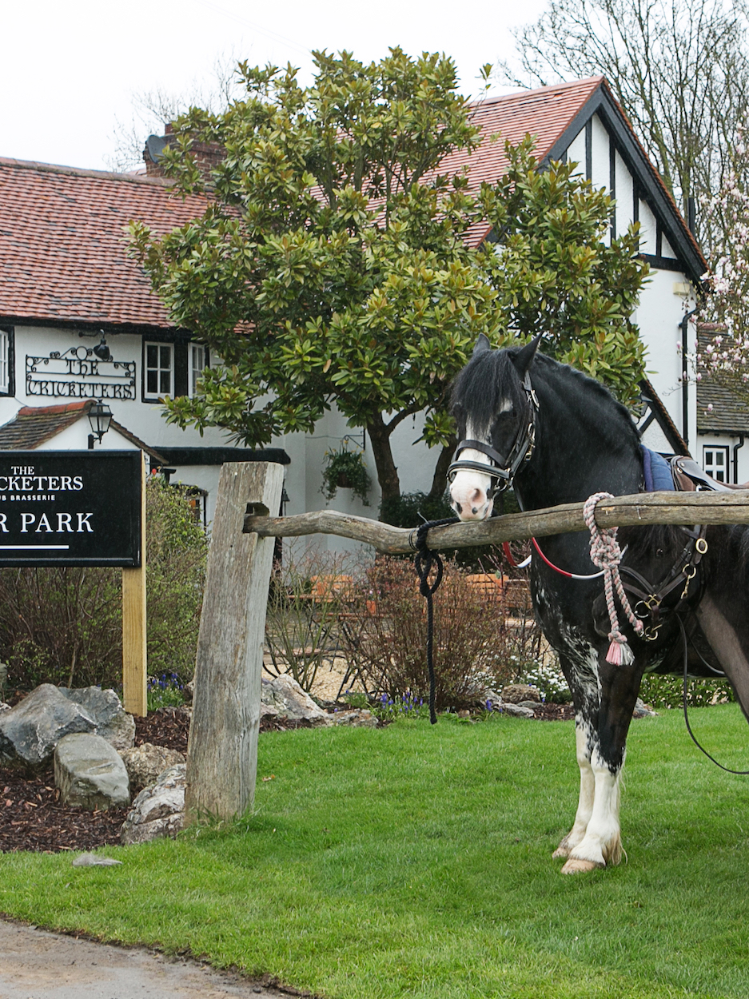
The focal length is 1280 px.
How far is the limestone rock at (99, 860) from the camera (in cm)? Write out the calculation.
Edges: (71, 861), (121, 861)
True size ≈ 24.2 cm
Size in pixels = 121 − 71 = 50 px
Depth = focal length × true size ÷ size in pixels = 1280 × 24.2 ÷ 50 = 619.5 cm
